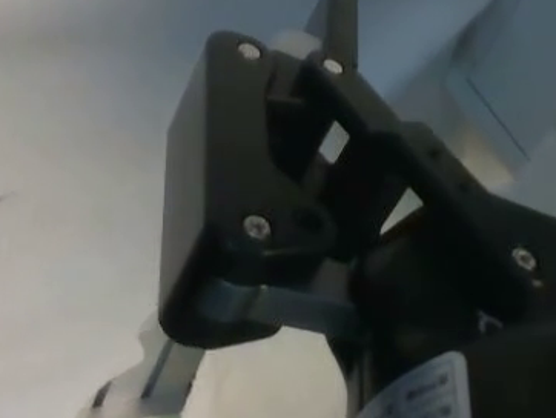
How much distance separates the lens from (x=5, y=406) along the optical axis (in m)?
0.680

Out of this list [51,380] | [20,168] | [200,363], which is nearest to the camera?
[20,168]

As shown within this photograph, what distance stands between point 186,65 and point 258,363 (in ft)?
1.175

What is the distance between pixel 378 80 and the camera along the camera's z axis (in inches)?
22.27

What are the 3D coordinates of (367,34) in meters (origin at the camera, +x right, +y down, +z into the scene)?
(0.053, -0.103, 0.546)

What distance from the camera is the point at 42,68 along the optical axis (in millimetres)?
480

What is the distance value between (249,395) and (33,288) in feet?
0.972

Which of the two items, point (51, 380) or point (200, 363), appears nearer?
point (51, 380)

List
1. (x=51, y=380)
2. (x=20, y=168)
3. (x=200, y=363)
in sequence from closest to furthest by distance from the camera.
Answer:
1. (x=20, y=168)
2. (x=51, y=380)
3. (x=200, y=363)

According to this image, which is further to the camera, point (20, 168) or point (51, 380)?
point (51, 380)

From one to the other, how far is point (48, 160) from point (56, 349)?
0.180m

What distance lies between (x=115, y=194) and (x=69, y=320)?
116 millimetres

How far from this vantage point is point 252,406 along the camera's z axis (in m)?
0.864

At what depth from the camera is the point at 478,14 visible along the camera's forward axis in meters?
0.580

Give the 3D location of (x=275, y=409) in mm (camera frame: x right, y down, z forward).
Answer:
(-2, 189, 888)

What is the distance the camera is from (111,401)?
758mm

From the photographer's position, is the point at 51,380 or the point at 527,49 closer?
the point at 527,49

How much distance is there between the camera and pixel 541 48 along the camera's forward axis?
539mm

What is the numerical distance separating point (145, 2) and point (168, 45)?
1.26 inches

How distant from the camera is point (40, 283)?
60.3 cm

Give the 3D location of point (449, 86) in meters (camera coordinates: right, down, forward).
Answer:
(0.113, -0.081, 0.607)

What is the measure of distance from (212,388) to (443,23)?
0.361 meters

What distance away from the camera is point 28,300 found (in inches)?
24.03
